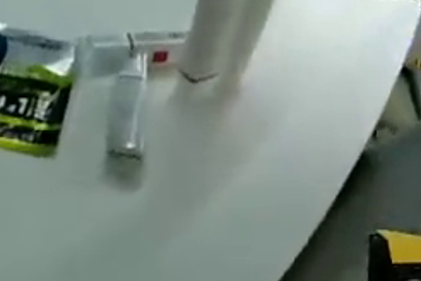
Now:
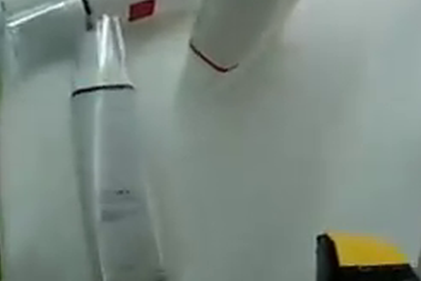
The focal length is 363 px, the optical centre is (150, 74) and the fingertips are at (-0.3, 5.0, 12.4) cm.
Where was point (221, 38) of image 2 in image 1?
[192, 62]
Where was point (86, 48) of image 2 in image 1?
[127, 65]
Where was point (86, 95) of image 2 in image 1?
[121, 78]
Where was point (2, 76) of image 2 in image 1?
[80, 73]
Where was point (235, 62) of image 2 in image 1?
[201, 76]
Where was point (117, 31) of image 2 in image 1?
[145, 61]
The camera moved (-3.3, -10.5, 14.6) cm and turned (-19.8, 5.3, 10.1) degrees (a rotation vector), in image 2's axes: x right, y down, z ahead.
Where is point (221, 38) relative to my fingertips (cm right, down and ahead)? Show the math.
Match in image 1: (192, 62)
Lens distortion: small
With the camera's turn undone = (192, 62) rotated by (19.8, -5.3, -10.1) degrees = (145, -74)
Parallax in y = -74 - 38 = -112 px
Pixels from centre = -74 - 74 = -148 px
Depth = (focal length * move down - pixels from centre * move ahead) / parallax = (363 * (-10.5) - (-148) * 14.6) / (-112) = (-3811.5 - (-2160.8)) / (-112) = -1650.7 / (-112) = 14.7 cm
Right of the camera = (x - centre x) * depth / focal length = (221 - 150) * 14.7 / 363 = 2.9 cm
Down from the camera = (y - centre y) * depth / focal length = (38 - 74) * 14.7 / 363 = -1.5 cm
From the fingertips = (right, down, depth) - fingertips = (2.9, -1.5, 14.7) - (-0.3, 5.0, 12.4) = (3.2, -6.5, 2.3) cm
Between the fingers? no
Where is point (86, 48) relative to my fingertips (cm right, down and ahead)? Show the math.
Match in image 1: (127, 65)
Lens distortion: small
With the camera's turn undone = (127, 65) rotated by (19.8, -5.3, -10.1) degrees = (77, -59)
Parallax in y = -59 - 48 = -107 px
Pixels from centre = -59 - 74 = -133 px
Depth = (focal length * move down - pixels from centre * move ahead) / parallax = (363 * (-10.5) - (-133) * 14.6) / (-107) = (-3811.5 - (-1941.8)) / (-107) = -1869.7 / (-107) = 17.5 cm
Right of the camera = (x - centre x) * depth / focal length = (86 - 150) * 17.5 / 363 = -3.1 cm
Down from the camera = (y - centre y) * depth / focal length = (48 - 74) * 17.5 / 363 = -1.3 cm
From the fingertips = (right, down, depth) - fingertips = (-3.1, -1.3, 17.5) - (-0.3, 5.0, 12.4) = (-2.8, -6.3, 5.1) cm
Between the fingers? no
